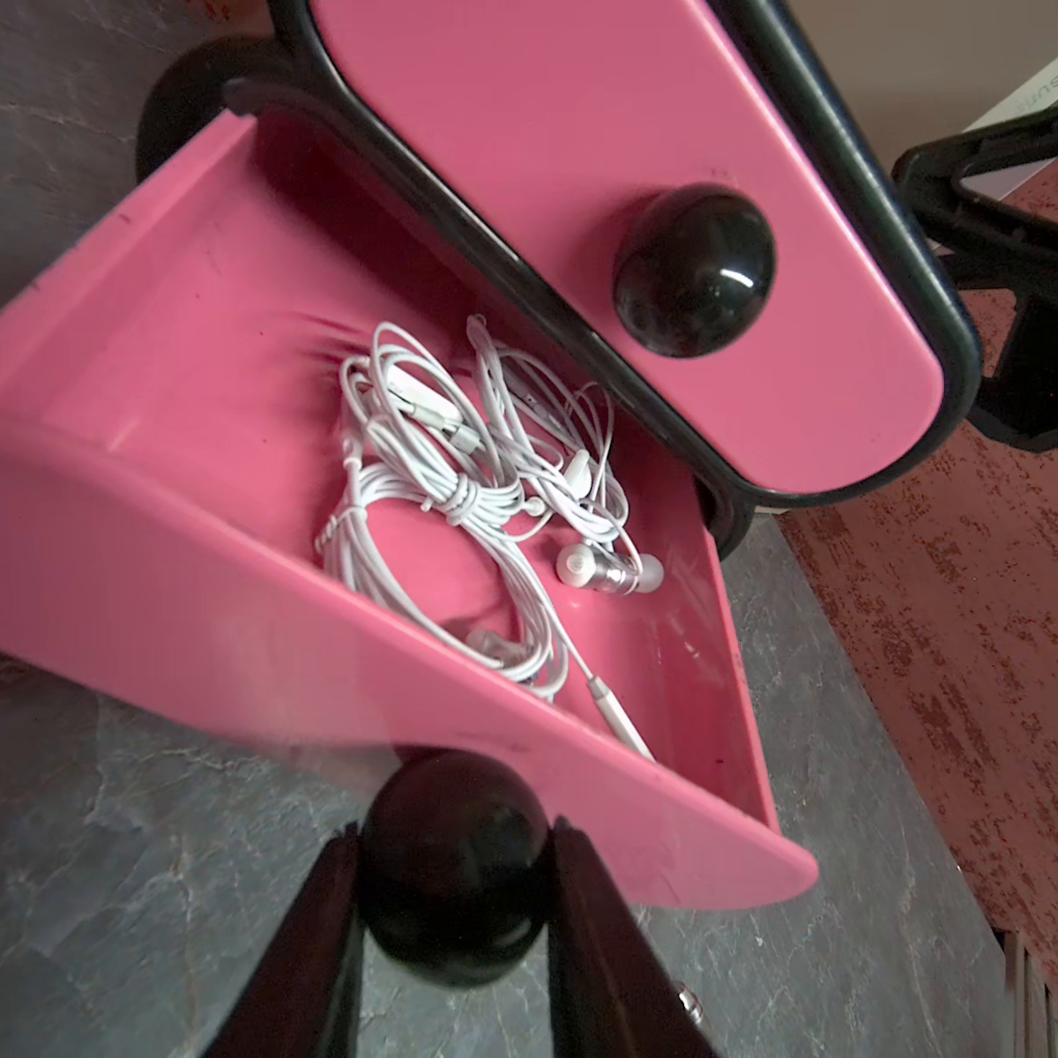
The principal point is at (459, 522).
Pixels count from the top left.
Can you work out the 3D position of the black knob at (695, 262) relative to the camera? Please use x right, y down, z forward and give the numbers in cm. [4.5, -4.7, 11.3]
